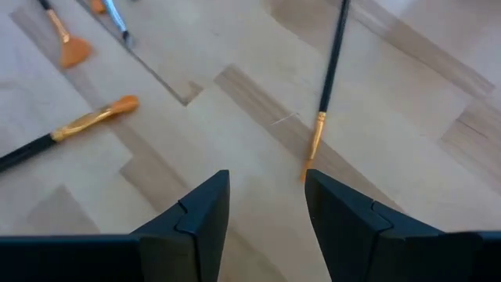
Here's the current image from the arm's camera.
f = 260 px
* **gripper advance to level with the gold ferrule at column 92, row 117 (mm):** 63
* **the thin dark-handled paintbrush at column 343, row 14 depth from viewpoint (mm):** 176
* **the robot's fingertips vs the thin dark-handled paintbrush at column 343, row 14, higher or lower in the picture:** lower
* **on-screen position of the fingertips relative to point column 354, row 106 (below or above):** below
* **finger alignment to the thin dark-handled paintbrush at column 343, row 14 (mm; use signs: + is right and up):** 54, 74
